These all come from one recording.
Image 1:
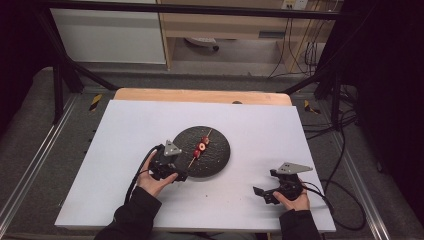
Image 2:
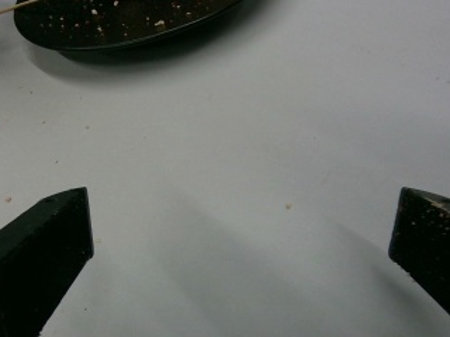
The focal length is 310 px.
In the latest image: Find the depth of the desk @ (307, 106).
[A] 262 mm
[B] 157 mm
B
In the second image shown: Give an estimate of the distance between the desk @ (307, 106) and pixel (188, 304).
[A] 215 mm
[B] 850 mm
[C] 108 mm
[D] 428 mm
C
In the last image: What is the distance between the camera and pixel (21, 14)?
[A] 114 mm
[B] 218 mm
B
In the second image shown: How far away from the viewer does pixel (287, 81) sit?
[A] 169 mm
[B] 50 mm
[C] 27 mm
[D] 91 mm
A
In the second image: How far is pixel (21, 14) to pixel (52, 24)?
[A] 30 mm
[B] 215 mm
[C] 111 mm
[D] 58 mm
A
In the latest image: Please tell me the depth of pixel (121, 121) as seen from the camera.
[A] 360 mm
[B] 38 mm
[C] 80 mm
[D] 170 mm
D
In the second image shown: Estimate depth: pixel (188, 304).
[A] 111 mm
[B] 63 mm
A
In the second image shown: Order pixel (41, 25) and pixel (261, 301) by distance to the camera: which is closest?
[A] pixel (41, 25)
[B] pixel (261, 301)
B
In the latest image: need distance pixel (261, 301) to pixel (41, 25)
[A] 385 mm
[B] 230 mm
B
